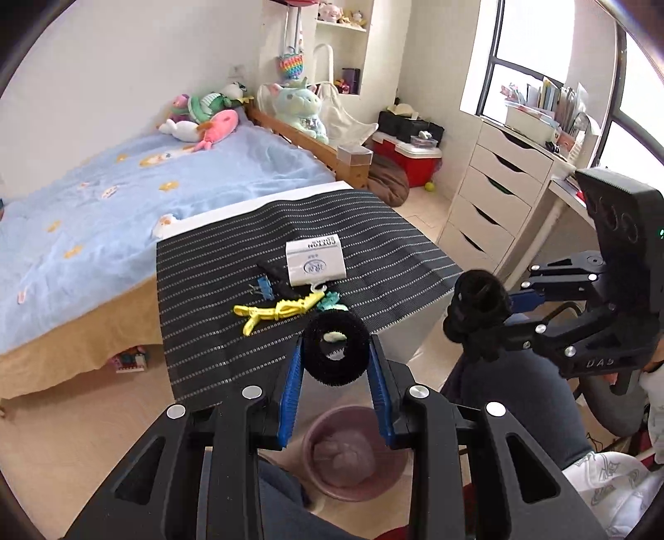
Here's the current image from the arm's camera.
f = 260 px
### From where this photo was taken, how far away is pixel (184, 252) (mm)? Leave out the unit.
342

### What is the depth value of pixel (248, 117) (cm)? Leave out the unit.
113.7

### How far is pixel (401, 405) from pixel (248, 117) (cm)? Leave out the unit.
150.8

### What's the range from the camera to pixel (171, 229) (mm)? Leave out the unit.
380

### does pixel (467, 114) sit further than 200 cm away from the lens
No

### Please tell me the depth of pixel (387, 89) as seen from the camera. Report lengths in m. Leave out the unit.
1.372

